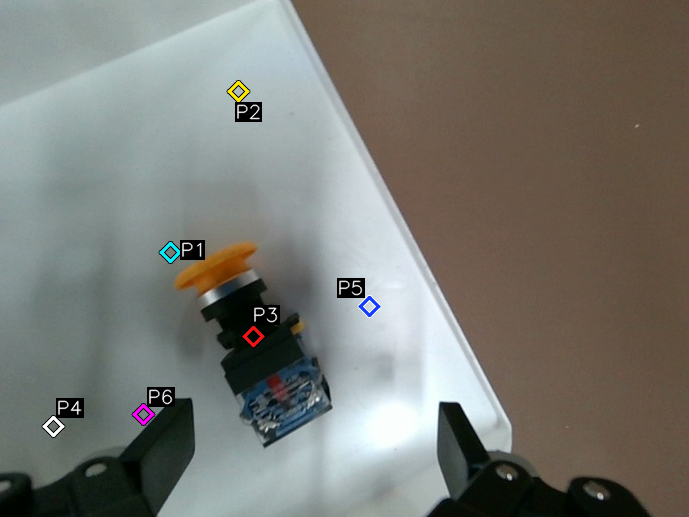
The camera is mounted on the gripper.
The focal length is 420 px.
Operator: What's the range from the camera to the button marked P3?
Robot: 17.7 cm
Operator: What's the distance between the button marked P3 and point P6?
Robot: 7.2 cm
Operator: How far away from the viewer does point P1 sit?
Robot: 20.1 cm
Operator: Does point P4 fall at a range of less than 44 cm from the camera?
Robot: yep
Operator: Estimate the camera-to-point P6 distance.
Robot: 19.5 cm
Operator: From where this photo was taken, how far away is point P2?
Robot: 20.9 cm
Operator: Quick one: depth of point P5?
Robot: 20.5 cm
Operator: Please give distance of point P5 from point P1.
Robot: 10.0 cm
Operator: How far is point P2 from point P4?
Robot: 18.3 cm
